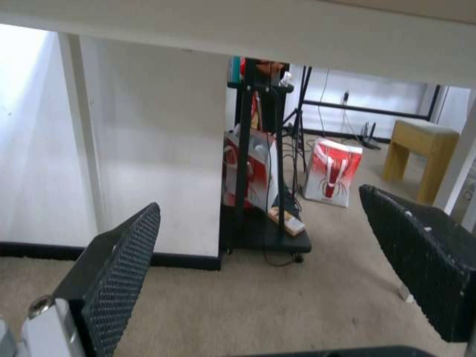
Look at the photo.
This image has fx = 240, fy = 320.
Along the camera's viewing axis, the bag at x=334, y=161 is 148.9 cm out.
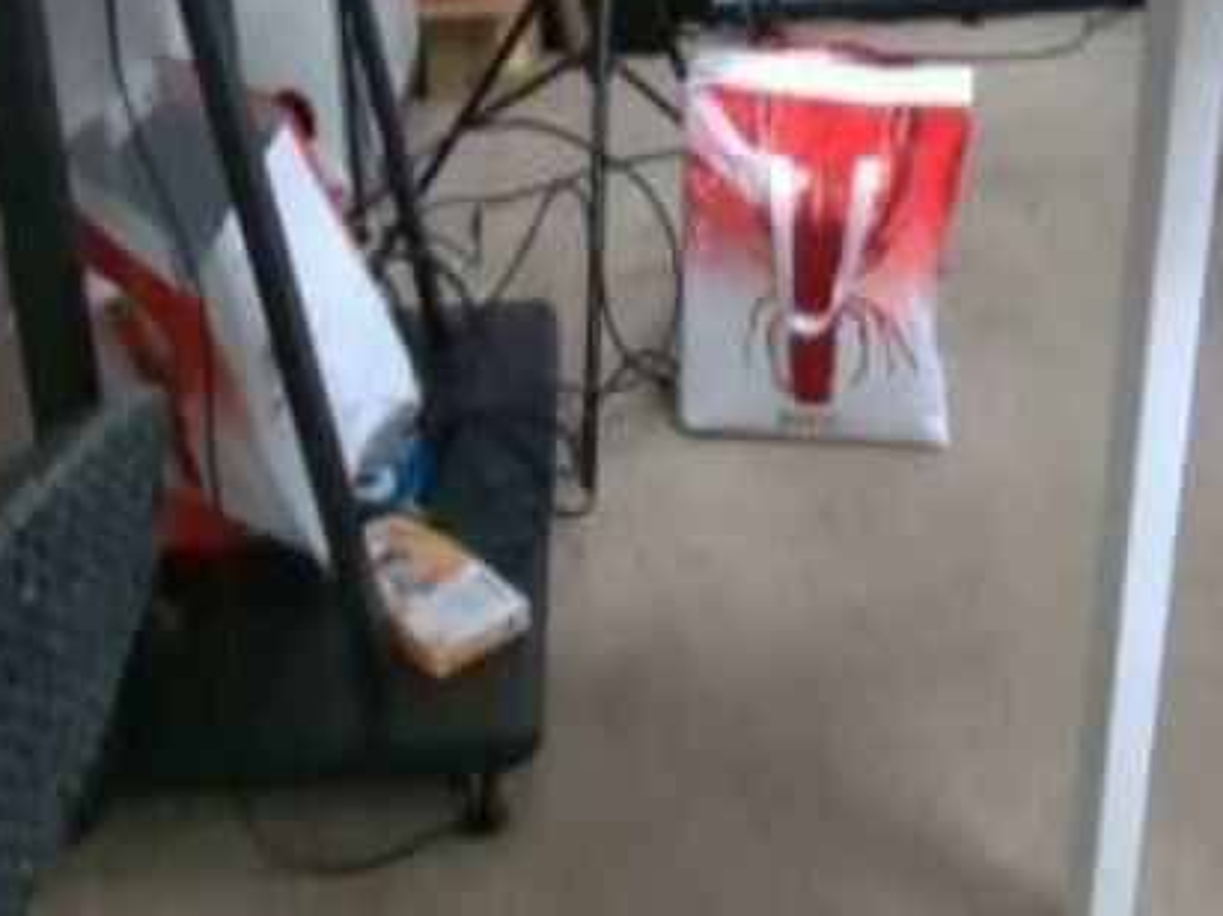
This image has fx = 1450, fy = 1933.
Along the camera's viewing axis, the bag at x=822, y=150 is 146.7 cm out.
